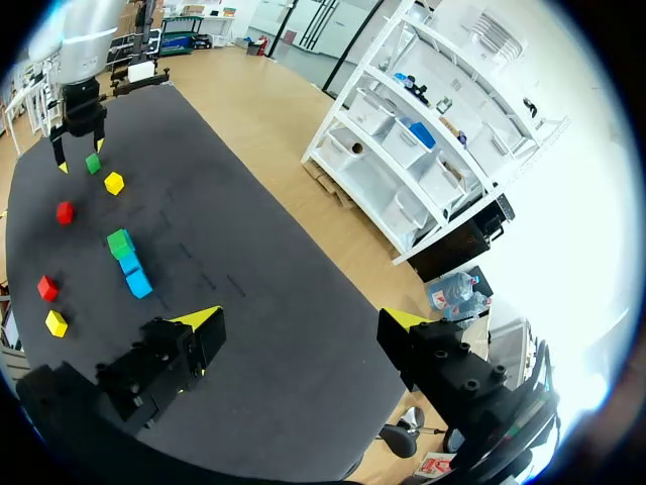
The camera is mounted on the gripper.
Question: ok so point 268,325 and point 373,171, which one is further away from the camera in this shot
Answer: point 373,171

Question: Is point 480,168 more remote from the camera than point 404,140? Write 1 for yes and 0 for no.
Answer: 0

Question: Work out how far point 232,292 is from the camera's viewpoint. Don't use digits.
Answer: thirty-two centimetres

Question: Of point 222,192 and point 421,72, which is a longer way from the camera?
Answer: point 421,72

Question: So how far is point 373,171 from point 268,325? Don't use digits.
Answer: one hundred seventy-four centimetres

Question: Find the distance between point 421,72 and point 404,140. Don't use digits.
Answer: seventy centimetres

